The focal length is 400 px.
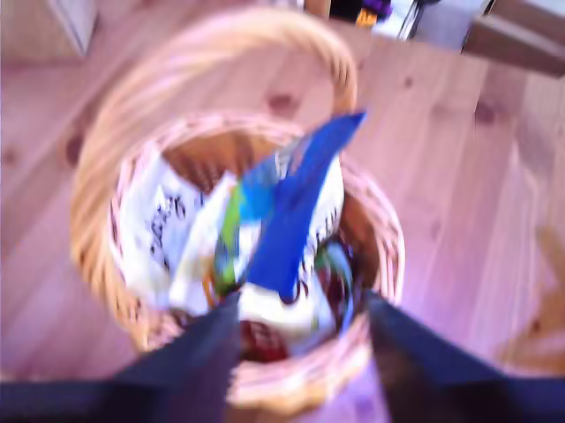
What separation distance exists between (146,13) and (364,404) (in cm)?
54.1

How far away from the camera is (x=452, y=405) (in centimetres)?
7.3

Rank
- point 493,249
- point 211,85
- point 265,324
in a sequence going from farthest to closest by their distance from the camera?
point 211,85 > point 493,249 > point 265,324

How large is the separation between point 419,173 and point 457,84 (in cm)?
13.8

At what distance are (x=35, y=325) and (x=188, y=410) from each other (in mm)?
341

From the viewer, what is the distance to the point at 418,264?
1.229 ft

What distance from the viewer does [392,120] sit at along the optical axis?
1.480 ft

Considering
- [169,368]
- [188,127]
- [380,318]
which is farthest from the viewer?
[188,127]

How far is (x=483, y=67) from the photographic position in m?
0.485

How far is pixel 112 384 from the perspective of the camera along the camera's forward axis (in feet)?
0.194

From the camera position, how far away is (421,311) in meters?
0.355

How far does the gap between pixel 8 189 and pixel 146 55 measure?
224 millimetres

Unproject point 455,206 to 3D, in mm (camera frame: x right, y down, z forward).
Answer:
(168, -10, 401)

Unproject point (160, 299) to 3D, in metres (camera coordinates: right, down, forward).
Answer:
(-0.078, 0.051, 0.244)

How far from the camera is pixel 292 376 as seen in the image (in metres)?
0.223

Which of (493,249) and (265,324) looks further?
(493,249)

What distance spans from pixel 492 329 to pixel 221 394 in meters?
0.314

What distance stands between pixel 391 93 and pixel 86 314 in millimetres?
395

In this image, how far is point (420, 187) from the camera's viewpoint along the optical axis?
412 millimetres

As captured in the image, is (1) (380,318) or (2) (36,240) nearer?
(1) (380,318)

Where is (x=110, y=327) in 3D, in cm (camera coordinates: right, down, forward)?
(-15.7, 9.8, 35.4)

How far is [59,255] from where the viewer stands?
0.385 meters

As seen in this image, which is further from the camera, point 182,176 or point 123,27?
point 123,27
